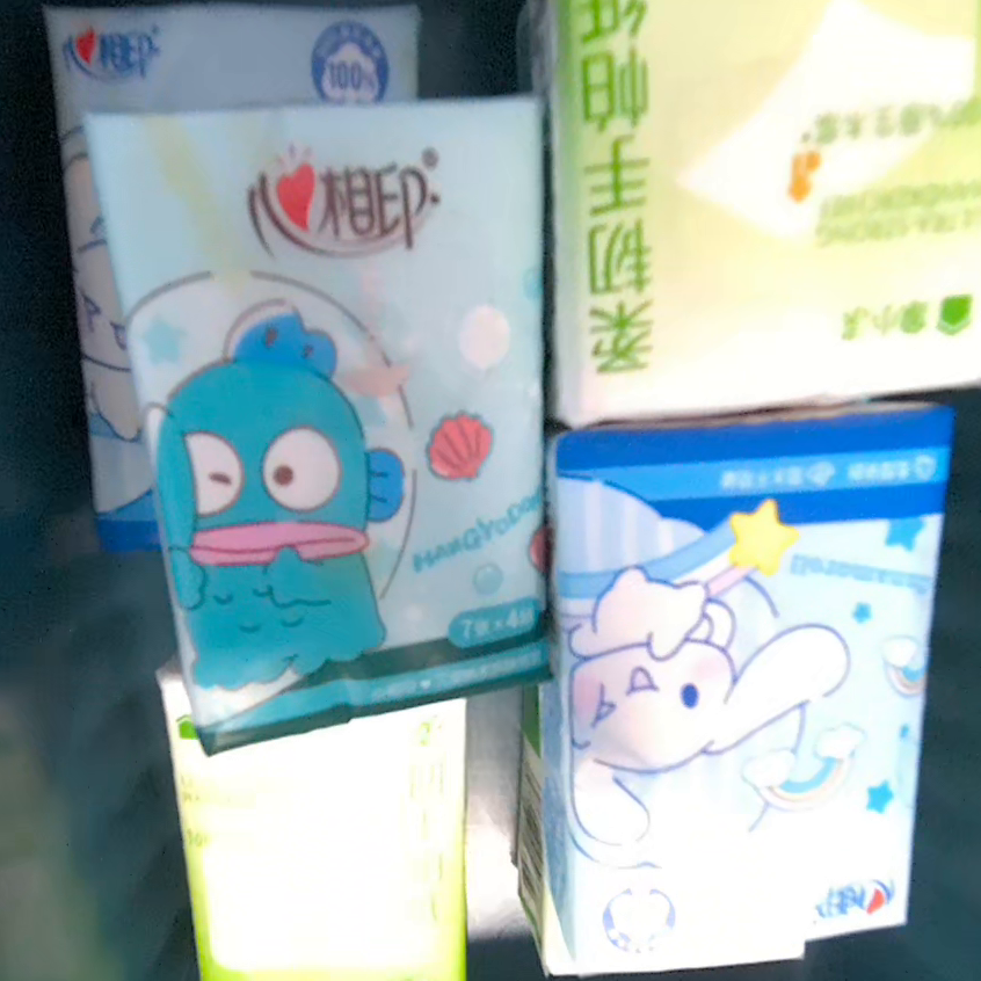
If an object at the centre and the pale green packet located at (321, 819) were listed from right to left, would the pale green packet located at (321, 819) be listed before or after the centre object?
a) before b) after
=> b
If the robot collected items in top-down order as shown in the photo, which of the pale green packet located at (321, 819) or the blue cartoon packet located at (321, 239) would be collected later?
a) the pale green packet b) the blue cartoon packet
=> a
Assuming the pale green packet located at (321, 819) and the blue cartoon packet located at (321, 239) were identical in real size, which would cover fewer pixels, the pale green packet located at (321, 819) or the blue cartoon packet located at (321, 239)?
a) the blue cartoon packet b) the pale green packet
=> b
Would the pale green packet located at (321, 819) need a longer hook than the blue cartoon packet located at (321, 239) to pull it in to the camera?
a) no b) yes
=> b
